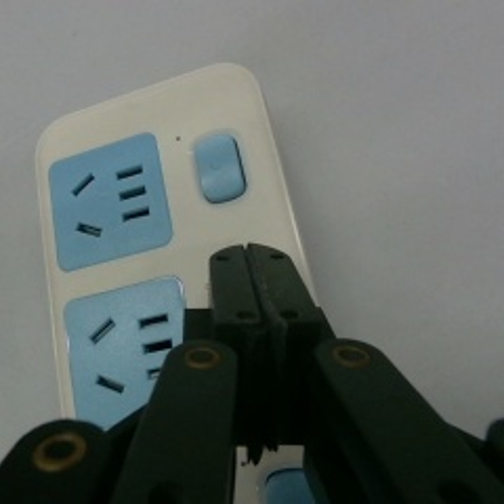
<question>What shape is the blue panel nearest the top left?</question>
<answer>It's roughly square with rounded corners.</answer>
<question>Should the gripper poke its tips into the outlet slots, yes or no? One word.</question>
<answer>No</answer>
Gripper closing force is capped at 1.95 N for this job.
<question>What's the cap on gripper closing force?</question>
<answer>It's capped at 1.95 N.</answer>
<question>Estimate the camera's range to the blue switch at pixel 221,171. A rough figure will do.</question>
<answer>Roughly 118mm</answer>
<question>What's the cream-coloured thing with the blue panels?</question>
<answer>It's a power strip.</answer>
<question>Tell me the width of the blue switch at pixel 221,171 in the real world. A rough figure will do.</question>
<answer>Roughly 12mm</answer>
